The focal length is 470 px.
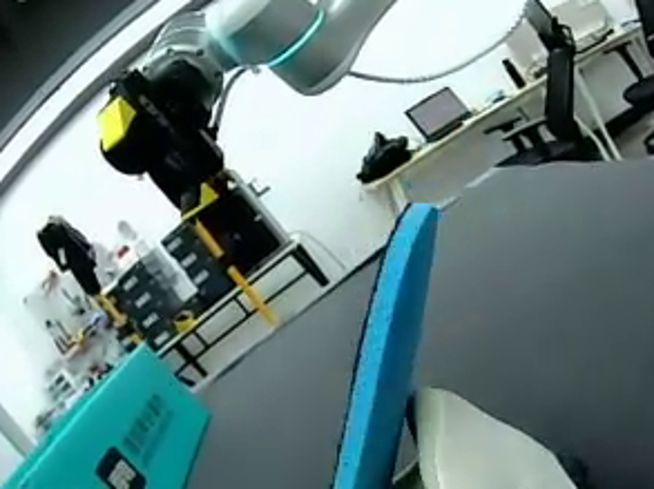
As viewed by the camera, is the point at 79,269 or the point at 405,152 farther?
the point at 405,152

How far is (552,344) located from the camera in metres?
0.30

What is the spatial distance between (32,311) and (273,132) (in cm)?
232.7

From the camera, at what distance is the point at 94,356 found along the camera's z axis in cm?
322.7

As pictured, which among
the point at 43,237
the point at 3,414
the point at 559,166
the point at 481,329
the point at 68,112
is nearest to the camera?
the point at 481,329

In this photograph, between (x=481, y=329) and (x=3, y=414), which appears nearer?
(x=481, y=329)

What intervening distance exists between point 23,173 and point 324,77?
3.53m

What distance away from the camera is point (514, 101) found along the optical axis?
261.0 cm

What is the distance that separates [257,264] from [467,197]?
1.95 meters

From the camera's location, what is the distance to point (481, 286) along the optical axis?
1.548 feet

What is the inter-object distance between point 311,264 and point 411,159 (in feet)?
3.01

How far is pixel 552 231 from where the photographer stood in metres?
0.48

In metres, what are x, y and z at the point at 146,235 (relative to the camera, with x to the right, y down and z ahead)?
(-1.281, -0.102, 3.197)

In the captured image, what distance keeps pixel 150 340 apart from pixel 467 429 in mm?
2959

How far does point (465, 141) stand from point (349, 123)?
77.6 centimetres

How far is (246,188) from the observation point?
2.96 meters

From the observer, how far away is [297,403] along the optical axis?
51.2 cm

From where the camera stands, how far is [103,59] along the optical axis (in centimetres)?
273.4

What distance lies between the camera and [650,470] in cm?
16.0

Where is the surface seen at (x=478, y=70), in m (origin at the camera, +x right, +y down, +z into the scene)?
(1.040, -1.282, 3.094)

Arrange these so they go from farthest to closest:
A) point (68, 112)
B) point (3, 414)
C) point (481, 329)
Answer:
point (68, 112)
point (3, 414)
point (481, 329)

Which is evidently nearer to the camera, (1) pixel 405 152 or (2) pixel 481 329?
(2) pixel 481 329

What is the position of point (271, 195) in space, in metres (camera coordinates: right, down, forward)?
(-0.374, -0.336, 3.163)
